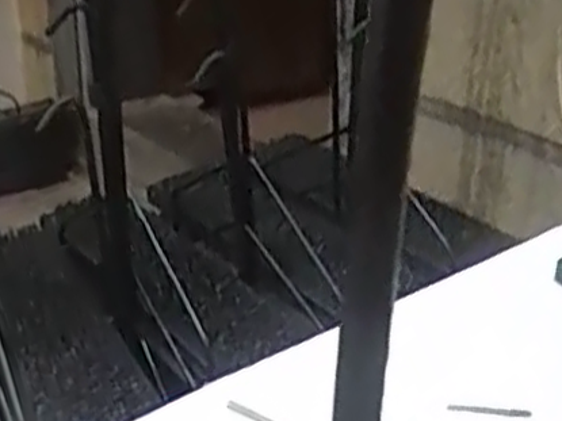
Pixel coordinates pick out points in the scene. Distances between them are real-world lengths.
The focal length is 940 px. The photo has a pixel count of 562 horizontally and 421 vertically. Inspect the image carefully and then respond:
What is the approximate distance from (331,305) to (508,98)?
0.424m

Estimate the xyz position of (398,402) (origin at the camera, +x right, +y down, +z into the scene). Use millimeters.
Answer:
(93, 152, 739)

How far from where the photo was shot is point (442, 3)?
143.8cm

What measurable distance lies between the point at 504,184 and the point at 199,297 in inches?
20.61

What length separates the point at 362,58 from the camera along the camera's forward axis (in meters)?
1.427

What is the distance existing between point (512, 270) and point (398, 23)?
55.9 centimetres

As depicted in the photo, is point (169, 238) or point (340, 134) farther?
point (340, 134)

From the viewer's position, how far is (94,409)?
3.314ft

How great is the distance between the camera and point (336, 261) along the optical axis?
1398 millimetres

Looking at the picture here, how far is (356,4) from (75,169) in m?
1.192

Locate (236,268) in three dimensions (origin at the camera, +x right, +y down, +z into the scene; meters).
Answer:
(-0.062, 0.081, 1.303)

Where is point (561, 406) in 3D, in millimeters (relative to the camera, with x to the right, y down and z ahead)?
(231, 162, 771)

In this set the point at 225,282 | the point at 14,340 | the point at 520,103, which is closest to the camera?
the point at 14,340

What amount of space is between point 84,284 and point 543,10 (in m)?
0.754

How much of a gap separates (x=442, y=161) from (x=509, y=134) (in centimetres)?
11.1

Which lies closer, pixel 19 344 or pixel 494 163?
pixel 19 344

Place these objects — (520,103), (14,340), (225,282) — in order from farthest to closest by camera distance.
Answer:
(520,103), (225,282), (14,340)

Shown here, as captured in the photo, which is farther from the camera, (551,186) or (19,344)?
(551,186)

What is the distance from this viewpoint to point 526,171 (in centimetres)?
142.4

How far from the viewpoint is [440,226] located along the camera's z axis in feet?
4.407

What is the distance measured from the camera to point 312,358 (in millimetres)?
797

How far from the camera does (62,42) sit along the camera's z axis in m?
2.630

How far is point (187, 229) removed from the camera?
4.514ft
